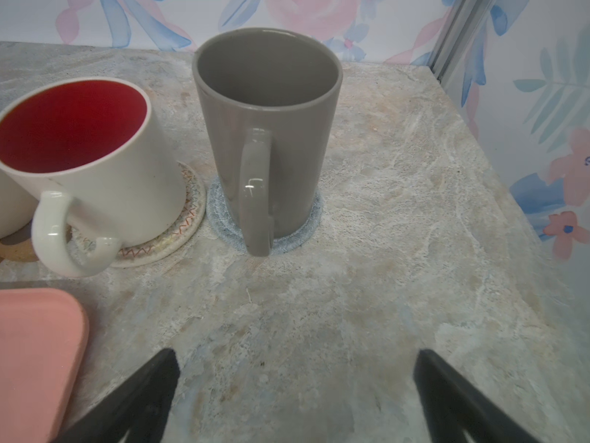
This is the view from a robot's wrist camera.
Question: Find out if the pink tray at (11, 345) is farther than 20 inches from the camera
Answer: no

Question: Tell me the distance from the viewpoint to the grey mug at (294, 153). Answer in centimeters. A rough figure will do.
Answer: 14 centimeters

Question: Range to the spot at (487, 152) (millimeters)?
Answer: 362 millimeters

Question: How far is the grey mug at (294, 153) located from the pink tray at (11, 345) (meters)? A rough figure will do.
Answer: 0.21 meters

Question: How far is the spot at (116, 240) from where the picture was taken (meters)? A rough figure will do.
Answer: 0.18 meters

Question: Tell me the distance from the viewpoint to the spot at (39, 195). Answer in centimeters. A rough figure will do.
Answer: 14 centimeters

